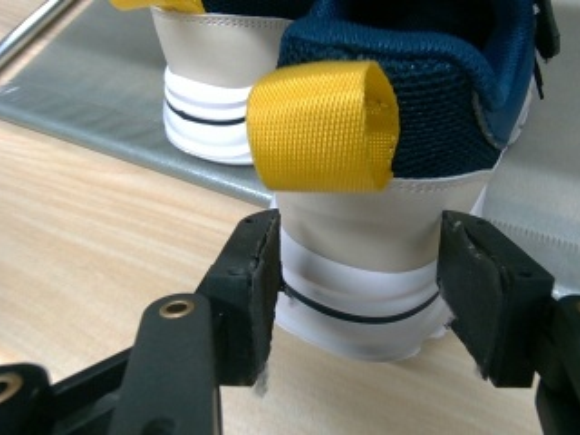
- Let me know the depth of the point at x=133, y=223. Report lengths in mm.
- Around 207 mm
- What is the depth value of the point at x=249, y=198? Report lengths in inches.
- Around 7.8 in
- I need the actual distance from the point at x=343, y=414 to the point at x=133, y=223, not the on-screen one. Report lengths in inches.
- Around 5.3 in
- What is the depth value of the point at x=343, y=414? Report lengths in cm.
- Around 14.8 cm
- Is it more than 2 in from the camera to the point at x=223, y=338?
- Yes
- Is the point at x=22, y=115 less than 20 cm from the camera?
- No
